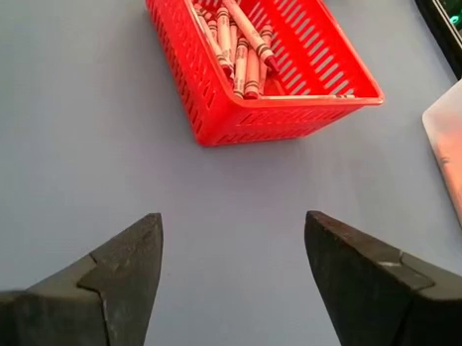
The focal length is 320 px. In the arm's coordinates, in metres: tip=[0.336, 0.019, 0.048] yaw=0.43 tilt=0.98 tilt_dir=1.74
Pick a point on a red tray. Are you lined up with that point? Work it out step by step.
Red tray: at (324, 69)
Going straight down, the gripper lands at: (183, 277)
Gap right in the picture ~ 0.079 m
Gap up in the picture ~ 0.134 m
Picture right, in the arm's axes = (cos(yaw), sin(yaw)) = (cos(0.43), sin(0.43)) = (0.909, 0.417)
Picture up, in the arm's axes = (-sin(yaw), cos(yaw)) = (-0.417, 0.909)
Move = gap right * picture right + gap up * picture up = 0.079 * (0.909, 0.417) + 0.134 * (-0.417, 0.909) = (0.016, 0.155) m
Target = tip + move = (0.336, 0.019) + (0.016, 0.155) = (0.352, 0.174) m
Length of the move = sqrt(0.016**2 + 0.155**2) = 0.156 m
Lined up (within 0.02 m)? 0.156 >= 0.02, so no
